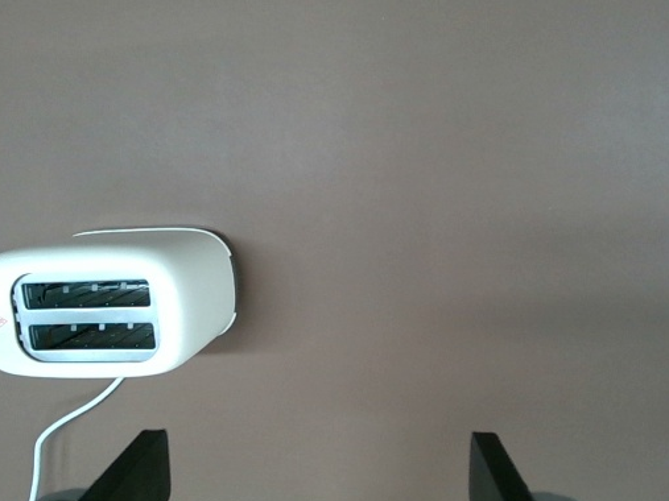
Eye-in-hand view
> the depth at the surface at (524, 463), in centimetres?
61.7 centimetres
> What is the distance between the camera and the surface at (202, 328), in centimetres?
52.9 centimetres
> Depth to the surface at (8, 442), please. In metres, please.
0.704 metres
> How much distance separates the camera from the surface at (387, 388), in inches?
24.7 inches
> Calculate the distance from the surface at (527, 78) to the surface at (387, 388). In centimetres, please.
39.4 centimetres
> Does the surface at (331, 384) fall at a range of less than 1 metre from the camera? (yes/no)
yes
